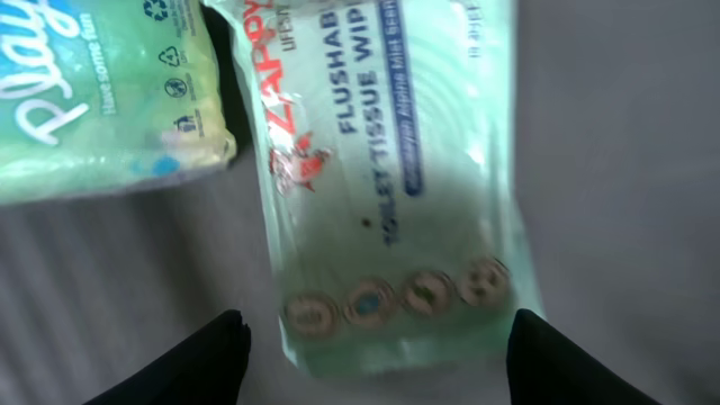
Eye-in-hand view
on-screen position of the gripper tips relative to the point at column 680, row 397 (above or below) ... above
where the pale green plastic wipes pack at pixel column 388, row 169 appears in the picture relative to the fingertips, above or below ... above
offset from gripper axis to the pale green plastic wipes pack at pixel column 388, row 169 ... 0.007 meters to the right, 0.043 meters up
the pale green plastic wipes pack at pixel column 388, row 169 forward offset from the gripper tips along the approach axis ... 0.007 meters
